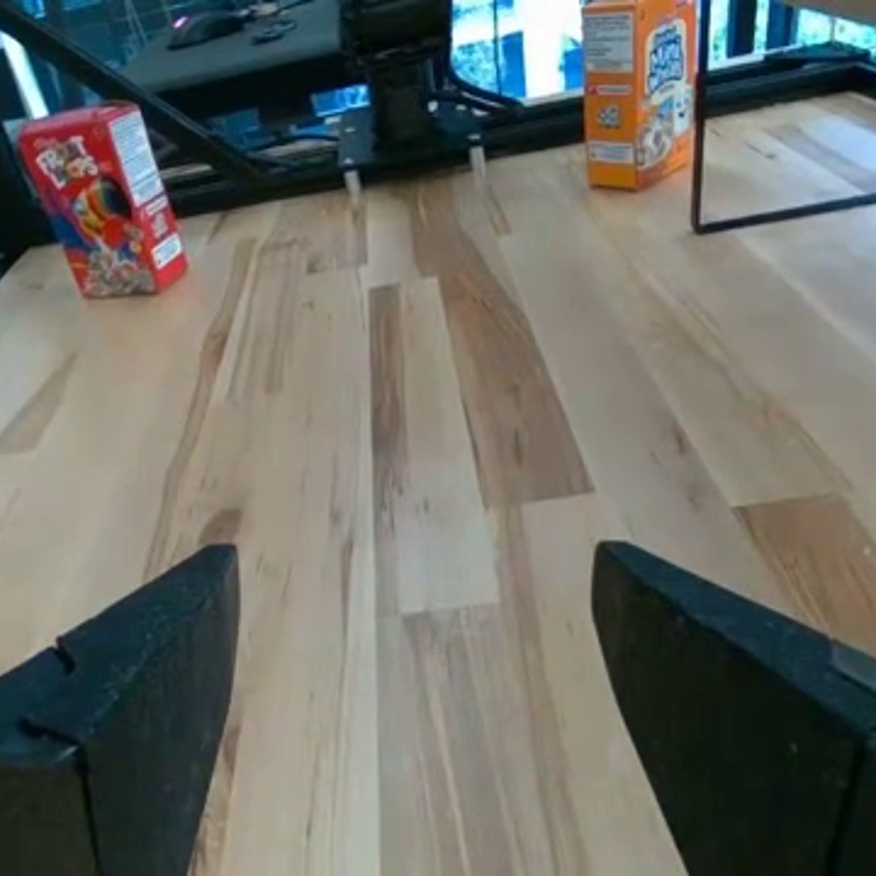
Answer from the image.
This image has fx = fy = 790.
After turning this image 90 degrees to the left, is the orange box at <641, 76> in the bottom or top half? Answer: Top.
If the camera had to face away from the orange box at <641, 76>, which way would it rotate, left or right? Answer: Left.
